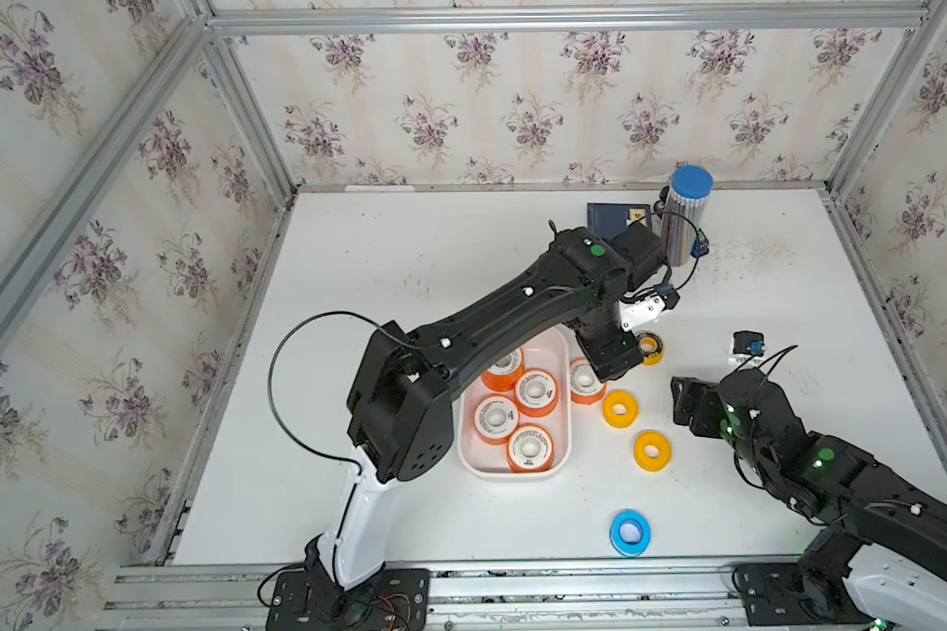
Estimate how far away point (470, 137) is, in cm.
117.9
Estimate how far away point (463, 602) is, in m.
0.759
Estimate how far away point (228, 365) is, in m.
1.022
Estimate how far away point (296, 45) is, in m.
1.019
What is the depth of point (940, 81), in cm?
98.5
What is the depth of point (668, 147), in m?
1.221
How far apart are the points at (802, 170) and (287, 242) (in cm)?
109.3
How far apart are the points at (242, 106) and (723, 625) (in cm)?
113.0
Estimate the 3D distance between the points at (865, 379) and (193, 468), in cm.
109.3
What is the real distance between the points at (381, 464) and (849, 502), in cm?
44.6
